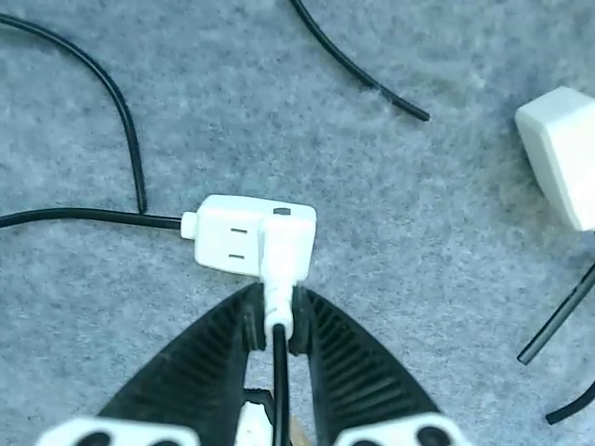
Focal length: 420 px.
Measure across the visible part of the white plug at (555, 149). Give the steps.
True span ≈ 4.4 cm
Endpoints: (555, 90), (555, 206)
Apparent span = 206 - 90 = 116 px
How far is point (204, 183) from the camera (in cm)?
18.4
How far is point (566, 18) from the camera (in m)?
0.153
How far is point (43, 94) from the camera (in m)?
0.172
